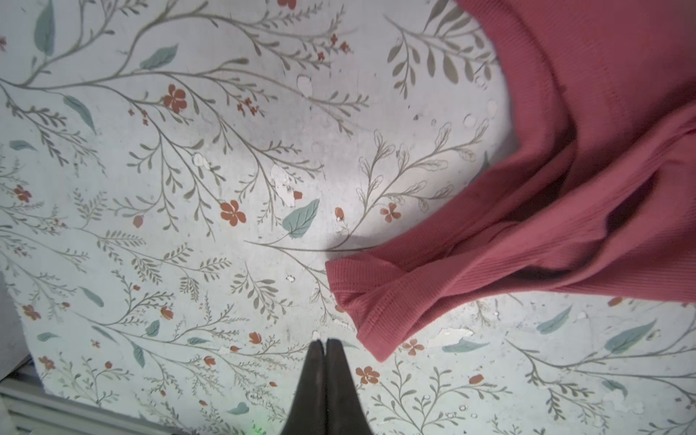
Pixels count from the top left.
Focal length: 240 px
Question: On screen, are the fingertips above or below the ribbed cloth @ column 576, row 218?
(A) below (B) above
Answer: A

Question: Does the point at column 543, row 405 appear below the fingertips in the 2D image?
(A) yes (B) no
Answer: A

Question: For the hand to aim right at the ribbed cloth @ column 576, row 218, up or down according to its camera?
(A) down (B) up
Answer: B

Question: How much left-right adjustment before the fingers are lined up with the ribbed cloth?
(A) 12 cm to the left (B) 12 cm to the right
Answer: B

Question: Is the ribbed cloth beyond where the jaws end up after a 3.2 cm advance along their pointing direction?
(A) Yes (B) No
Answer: A

